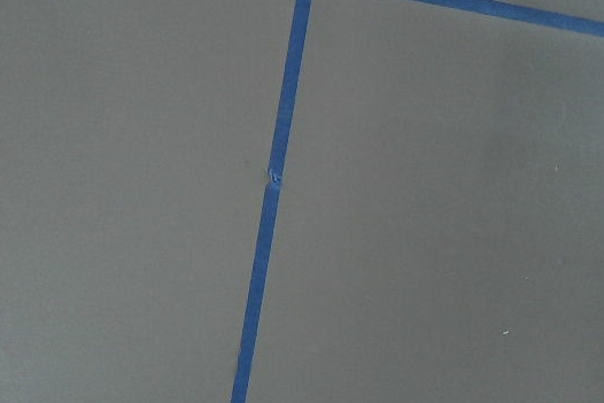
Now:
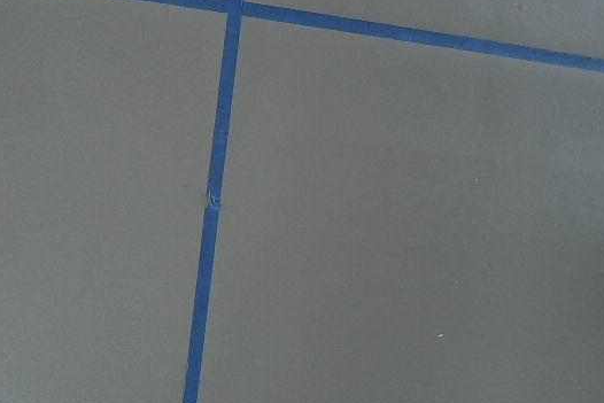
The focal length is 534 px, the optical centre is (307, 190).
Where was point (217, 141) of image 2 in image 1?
[282, 116]
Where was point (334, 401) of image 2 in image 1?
[391, 395]
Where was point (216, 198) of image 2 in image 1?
[278, 176]
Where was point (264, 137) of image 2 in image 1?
[331, 113]
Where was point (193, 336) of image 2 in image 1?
[248, 320]
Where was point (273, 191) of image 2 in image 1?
[338, 171]
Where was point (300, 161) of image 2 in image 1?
[368, 141]
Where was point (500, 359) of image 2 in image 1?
[568, 362]
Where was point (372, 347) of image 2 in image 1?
[434, 341]
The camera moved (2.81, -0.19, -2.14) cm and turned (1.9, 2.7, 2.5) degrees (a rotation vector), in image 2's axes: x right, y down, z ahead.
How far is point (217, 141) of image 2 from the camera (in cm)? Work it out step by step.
Same point in image 1: (282, 116)
Lens distortion: small
Corrected for the turn = (282, 116) rotated by (-1.9, -2.7, -2.5) degrees = (254, 135)
Disparity in x = 254 - 217 = 37 px
Pixels from centre = 254 - 307 = -53 px
Depth = (focal length × move right - pixels from centre × move ahead) / disparity = (534 × 2.81 - (-53) × (-2.14)) / 37 = (1500.54 - 113.42) / 37 = 1387.12 / 37 = 37.5 cm
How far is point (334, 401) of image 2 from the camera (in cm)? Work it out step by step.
Same point in image 1: (391, 395)
Lens distortion: small
Corrected for the turn = (391, 395) rotated by (-1.9, -2.7, -2.5) degrees = (376, 411)
Disparity in x = 376 - 334 = 42 px
Pixels from centre = 376 - 307 = 69 px
Depth = (focal length × move right - pixels from centre × move ahead) / disparity = (534 × 2.81 - 69 × (-2.14)) / 42 = (1500.54 - (-147.66)) / 42 = 1648.2 / 42 = 39.2 cm
